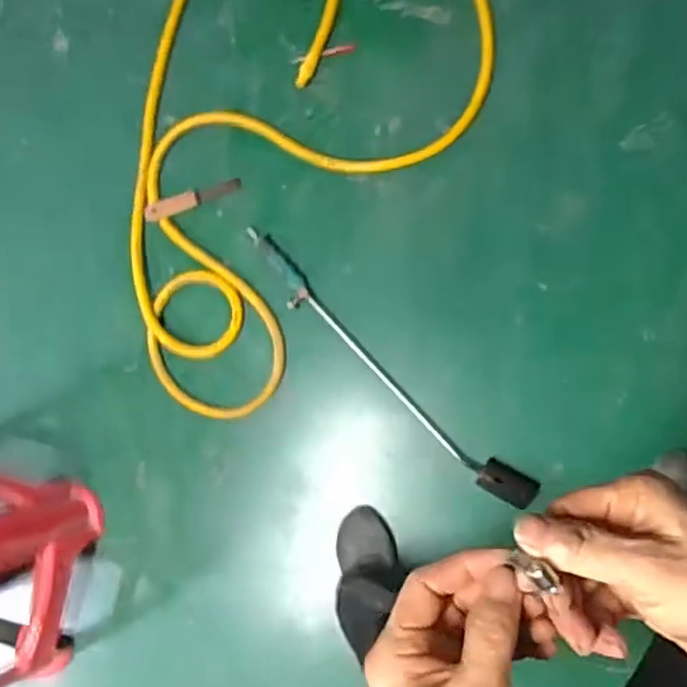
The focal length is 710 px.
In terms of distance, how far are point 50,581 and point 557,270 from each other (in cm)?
100.7

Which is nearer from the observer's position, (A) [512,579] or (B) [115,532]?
(A) [512,579]

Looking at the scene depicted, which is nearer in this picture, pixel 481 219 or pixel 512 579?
pixel 512 579

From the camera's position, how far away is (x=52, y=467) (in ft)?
4.372

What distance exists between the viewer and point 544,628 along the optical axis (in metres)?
0.313

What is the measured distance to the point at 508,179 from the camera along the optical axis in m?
1.271

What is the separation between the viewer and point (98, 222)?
5.520 feet

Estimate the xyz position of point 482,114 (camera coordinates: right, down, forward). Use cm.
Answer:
(24.7, -39.8, 126.7)

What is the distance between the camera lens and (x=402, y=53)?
1286mm

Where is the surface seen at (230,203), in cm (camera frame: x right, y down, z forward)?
(-19.8, -24.5, 130.5)

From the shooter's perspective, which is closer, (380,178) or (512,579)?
(512,579)

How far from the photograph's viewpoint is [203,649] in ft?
4.244

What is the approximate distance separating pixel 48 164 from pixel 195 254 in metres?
0.542

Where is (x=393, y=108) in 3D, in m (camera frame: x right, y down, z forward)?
(0.092, -0.413, 1.293)

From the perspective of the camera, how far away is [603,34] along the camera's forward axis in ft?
4.012

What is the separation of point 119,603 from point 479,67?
3.778 feet

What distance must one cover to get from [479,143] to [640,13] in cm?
33.7

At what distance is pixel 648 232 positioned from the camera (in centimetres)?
121.1

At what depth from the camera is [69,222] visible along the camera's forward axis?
1.713m

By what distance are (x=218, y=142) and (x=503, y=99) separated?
50.9cm

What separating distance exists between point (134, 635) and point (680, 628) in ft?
3.960
